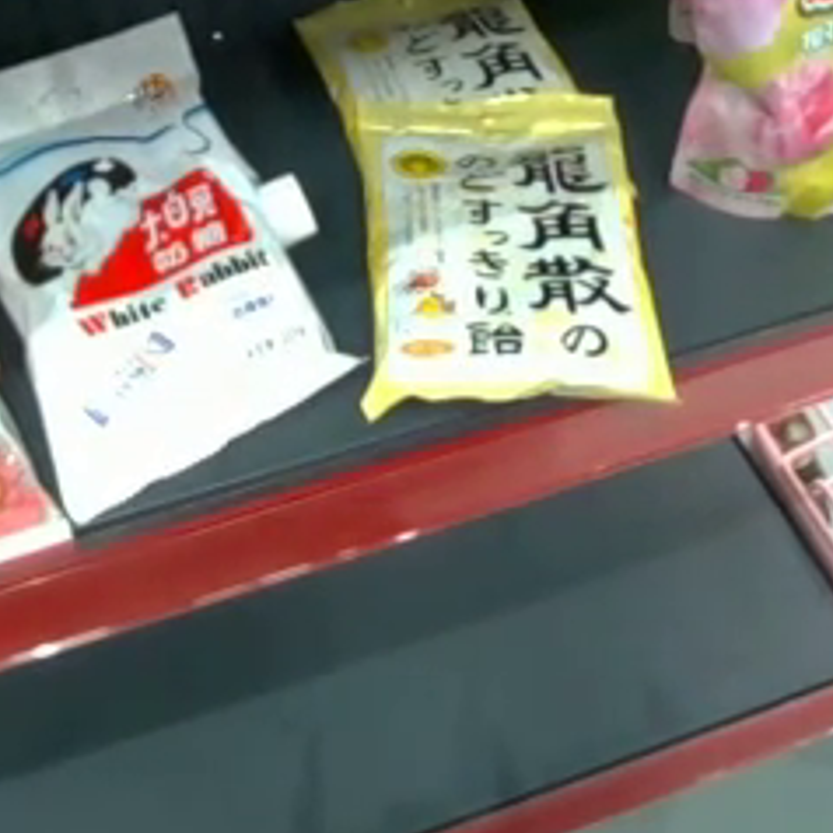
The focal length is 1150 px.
Q: Judging by the image, how wide do you think the yellow snack bag at <516, 313> is?
A: 7.2 inches B: 4.8 inches
A: B
